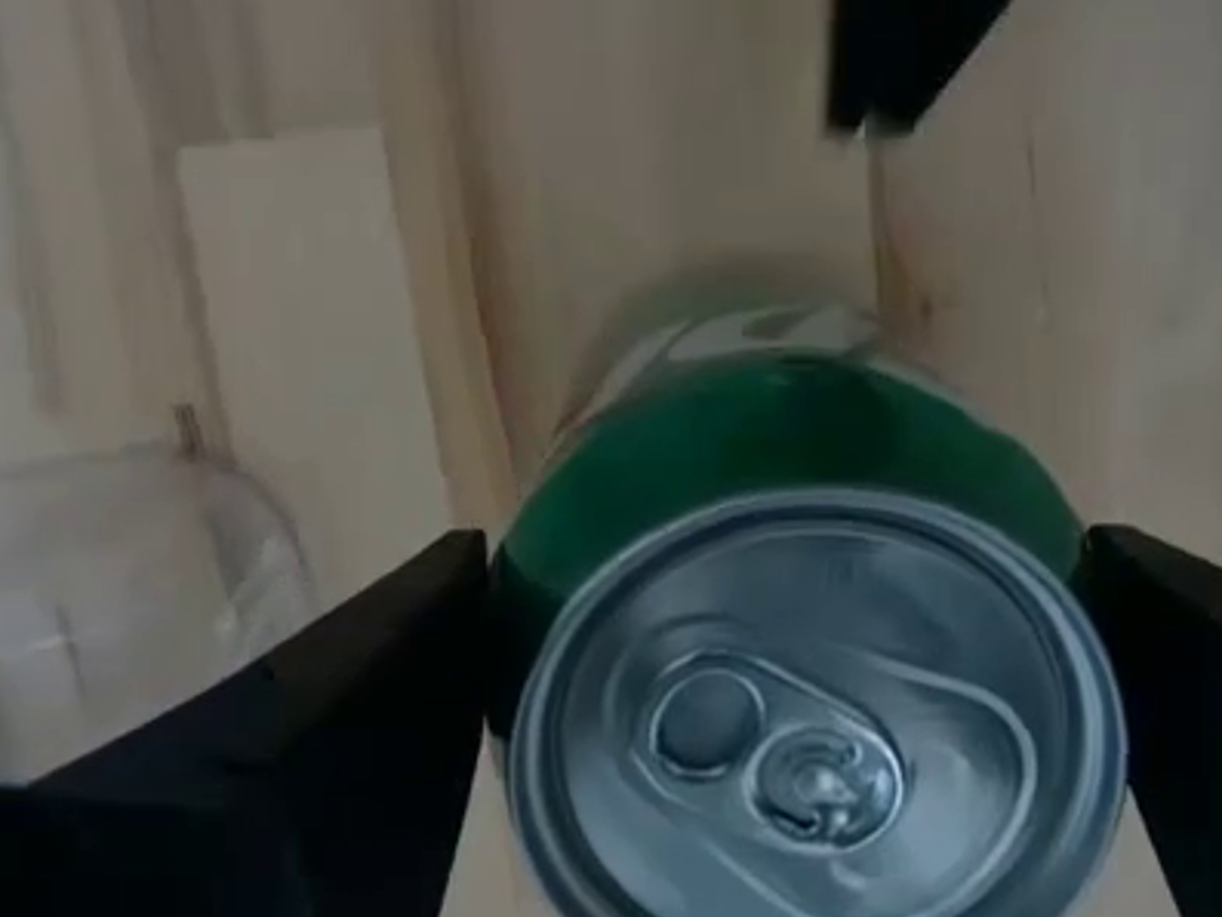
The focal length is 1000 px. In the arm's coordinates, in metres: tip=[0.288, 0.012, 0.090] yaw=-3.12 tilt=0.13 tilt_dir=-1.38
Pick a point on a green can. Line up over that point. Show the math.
Green can: at (807, 724)
Where the gripper would land: (767, 580)
Error right in the image ≈ 0.002 m
Error up in the image ≈ -0.003 m
Image right, in the arm's axes = (cos(yaw), sin(yaw)) = (cos(-3.12), sin(-3.12)) = (-1.000, -0.022)
Image up, in the arm's axes = (-sin(yaw), cos(yaw)) = (0.022, -1.000)
Move = error right · image right + error up · image up = 0.002 · (-1.000, -0.022) + (-0.003) · (0.022, -1.000) = (-0.002, 0.003) m
New position = tip + move = (0.288, 0.012) + (-0.002, 0.003) = (0.286, 0.015) m
Distance to move = √((-0.002)² + 0.003²) = 0.004 m
Already lined up (within 0.02 m)? 0.004 < 0.02, so yes
